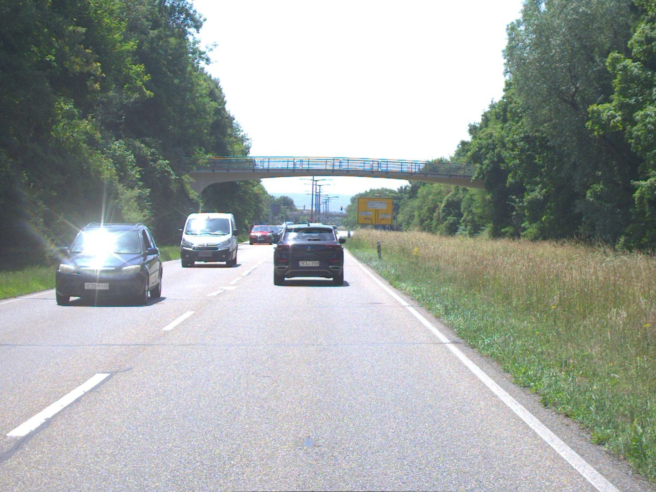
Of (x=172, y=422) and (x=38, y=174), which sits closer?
(x=172, y=422)

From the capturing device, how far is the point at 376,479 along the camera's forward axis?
8424 mm

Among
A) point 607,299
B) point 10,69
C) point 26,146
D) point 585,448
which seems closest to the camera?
point 585,448

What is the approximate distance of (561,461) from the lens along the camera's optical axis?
362 inches

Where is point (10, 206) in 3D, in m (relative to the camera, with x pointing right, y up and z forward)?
(-10.06, 1.24, 44.55)

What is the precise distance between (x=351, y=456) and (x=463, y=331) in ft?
35.5

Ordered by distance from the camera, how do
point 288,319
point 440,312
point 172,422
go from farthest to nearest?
point 440,312, point 288,319, point 172,422

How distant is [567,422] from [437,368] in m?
4.02

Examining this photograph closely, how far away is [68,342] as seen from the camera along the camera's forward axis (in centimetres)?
1788

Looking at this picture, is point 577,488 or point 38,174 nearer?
point 577,488

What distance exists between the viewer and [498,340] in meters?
17.4

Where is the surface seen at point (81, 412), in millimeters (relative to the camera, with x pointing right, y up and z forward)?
(-1989, -1331, 11330)

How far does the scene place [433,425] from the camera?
10.8 metres

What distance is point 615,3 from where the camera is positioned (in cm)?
6339

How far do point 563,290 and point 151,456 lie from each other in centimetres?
1484

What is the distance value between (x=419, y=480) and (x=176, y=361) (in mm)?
7419

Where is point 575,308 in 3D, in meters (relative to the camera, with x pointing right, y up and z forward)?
(3.61, -0.91, 20.47)

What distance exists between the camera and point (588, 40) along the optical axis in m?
62.8

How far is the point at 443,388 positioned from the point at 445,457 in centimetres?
402

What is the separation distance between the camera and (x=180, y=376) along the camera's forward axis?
554 inches

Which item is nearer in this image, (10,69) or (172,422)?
(172,422)

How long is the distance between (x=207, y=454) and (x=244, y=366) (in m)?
5.84

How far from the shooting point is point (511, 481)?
27.5 feet
